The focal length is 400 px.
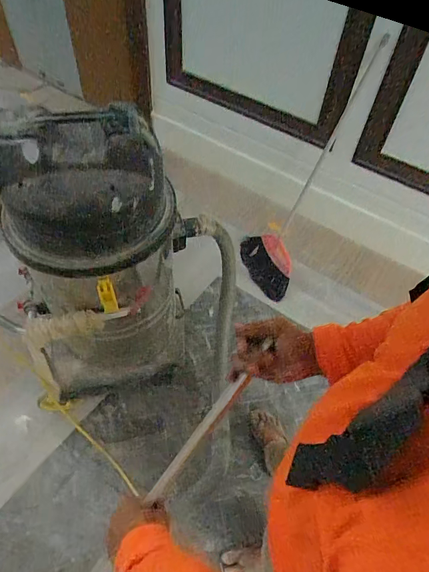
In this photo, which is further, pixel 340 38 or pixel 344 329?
pixel 340 38

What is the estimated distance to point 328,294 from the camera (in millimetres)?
1941

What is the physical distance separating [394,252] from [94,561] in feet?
5.71

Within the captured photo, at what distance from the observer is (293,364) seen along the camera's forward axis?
58.0 centimetres

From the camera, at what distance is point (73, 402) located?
1.41 metres

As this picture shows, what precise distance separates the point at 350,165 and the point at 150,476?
1495mm

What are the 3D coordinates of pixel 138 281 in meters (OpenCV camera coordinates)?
(-0.203, -0.013, 1.068)

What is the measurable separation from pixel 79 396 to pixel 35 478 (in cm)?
29.9

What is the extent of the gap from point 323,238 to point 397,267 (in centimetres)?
40.1

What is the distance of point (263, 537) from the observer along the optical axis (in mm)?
1292

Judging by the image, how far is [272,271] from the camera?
185.8 cm

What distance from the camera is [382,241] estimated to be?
1.92 m

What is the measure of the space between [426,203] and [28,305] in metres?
1.75

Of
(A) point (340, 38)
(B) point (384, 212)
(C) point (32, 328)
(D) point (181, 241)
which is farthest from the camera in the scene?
(B) point (384, 212)

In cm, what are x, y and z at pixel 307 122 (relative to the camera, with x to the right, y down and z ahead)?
(39.5, -69.5, 169.4)

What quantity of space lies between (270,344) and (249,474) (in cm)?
100.9

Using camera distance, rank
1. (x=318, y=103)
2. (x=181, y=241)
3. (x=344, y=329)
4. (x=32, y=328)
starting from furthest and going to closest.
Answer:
1. (x=318, y=103)
2. (x=181, y=241)
3. (x=32, y=328)
4. (x=344, y=329)

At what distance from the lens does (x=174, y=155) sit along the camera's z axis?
2.41m

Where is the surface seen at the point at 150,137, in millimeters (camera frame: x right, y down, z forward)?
(-162, -374, 1006)

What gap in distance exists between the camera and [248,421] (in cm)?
144.1

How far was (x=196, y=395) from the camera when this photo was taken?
156.7 centimetres

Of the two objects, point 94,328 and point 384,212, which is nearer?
point 94,328

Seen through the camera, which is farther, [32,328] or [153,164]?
[32,328]
